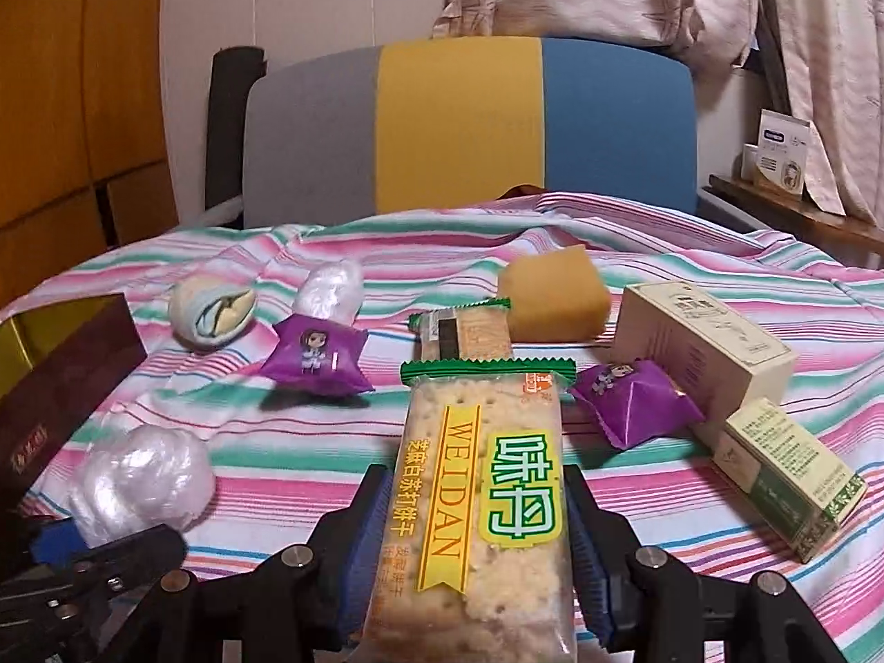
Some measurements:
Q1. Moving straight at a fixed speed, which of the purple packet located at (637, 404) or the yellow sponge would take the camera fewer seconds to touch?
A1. the purple packet

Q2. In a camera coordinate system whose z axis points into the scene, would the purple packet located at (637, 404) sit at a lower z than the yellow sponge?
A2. yes

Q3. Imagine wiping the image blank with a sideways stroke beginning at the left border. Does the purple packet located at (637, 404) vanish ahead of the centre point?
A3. no

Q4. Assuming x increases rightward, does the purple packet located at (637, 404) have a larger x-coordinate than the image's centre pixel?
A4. yes

